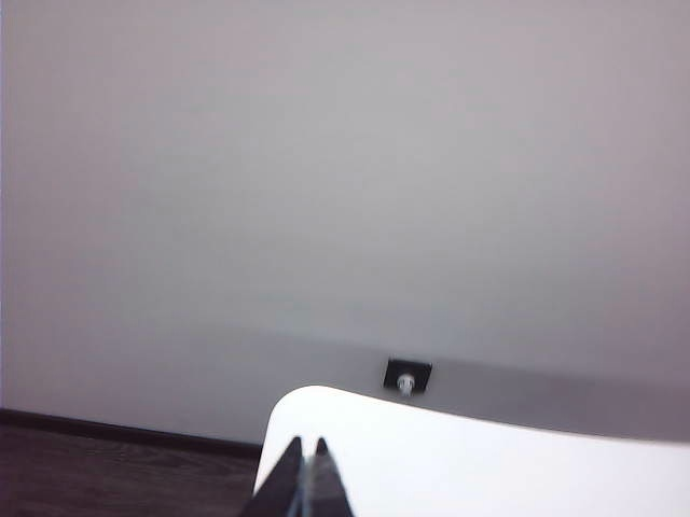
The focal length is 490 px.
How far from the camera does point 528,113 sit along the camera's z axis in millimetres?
692

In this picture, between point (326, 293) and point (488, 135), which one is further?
point (326, 293)

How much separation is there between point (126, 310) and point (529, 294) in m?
0.748

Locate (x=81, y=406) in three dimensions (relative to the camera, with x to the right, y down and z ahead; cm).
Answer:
(-61.9, 33.4, 111.7)

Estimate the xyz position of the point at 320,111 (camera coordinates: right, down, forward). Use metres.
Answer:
(-0.048, -0.215, 0.710)

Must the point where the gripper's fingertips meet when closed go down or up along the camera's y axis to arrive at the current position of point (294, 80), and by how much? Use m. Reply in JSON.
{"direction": "up", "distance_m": 0.291}

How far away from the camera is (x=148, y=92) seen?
2.341ft

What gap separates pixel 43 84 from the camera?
0.717 meters

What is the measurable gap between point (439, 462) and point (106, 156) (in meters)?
0.663

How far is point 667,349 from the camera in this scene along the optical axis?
0.900 m

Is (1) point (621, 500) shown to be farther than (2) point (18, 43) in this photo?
No

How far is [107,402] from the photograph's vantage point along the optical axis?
43.32 inches

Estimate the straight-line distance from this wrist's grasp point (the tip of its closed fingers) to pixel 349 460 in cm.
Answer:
39.5

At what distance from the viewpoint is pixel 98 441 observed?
116.9 cm

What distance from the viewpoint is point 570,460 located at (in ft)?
1.612

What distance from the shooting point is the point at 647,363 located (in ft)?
3.020

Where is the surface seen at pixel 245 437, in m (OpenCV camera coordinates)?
(-0.253, 0.415, 1.142)

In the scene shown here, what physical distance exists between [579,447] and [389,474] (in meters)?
0.205

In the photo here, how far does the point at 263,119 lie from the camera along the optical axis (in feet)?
2.369

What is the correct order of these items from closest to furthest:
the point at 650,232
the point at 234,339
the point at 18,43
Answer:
the point at 18,43
the point at 650,232
the point at 234,339

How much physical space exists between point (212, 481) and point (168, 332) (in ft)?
1.309

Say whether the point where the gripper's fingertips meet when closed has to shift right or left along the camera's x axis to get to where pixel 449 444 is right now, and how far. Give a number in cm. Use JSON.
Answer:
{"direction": "right", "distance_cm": 10.4}

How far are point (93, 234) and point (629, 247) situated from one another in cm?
89.5

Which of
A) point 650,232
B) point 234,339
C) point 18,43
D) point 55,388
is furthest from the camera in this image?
point 55,388

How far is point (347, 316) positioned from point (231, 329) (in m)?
0.232

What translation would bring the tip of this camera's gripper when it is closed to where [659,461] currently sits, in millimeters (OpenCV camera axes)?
(322, 169, 407)
